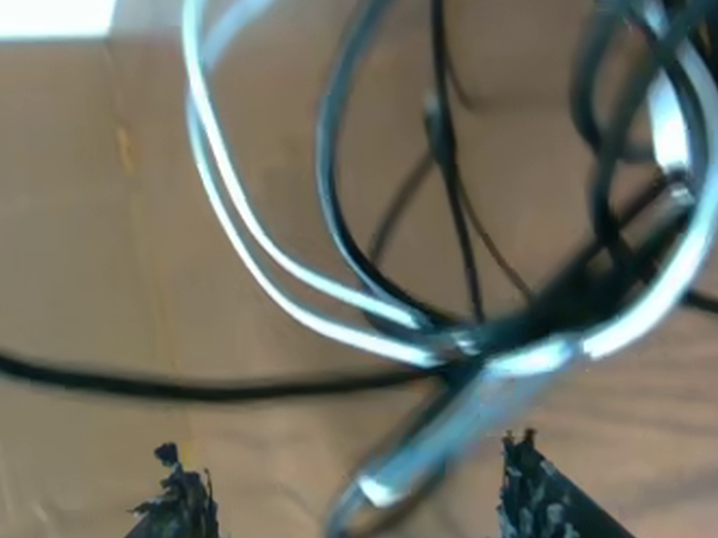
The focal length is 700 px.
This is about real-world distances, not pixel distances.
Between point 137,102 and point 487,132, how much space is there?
2.083ft

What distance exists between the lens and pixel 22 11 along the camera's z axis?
0.825 meters

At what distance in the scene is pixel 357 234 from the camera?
38.5cm

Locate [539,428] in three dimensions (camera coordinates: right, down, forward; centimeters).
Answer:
(7.1, 6.3, 27.8)

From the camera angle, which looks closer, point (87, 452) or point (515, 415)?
point (515, 415)

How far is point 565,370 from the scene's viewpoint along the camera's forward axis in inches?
10.23

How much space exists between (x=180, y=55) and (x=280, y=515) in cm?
41.5

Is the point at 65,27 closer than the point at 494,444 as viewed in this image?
No

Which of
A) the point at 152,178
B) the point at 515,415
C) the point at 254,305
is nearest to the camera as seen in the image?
the point at 515,415

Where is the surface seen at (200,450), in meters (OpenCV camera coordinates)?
(-0.189, 0.215, 0.824)

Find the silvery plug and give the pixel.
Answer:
(407, 461)

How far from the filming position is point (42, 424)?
812mm

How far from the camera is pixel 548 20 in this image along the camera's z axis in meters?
0.237

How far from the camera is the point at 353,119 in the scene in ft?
1.202

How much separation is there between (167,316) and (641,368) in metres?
0.716

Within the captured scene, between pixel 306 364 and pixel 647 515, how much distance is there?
0.924 feet

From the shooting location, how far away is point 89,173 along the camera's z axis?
2.915 ft

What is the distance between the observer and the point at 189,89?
625mm
